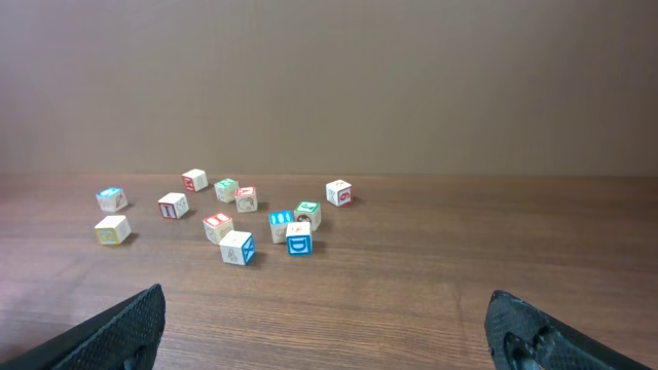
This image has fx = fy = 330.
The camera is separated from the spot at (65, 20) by 592 mm.
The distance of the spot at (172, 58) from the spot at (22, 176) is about 484 mm.
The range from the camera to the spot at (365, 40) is 535 mm.
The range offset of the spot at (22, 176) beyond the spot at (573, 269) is 384 mm.
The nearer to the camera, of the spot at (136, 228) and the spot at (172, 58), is the spot at (136, 228).
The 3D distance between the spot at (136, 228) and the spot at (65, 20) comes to 414 mm.
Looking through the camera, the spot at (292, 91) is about 590 mm away.
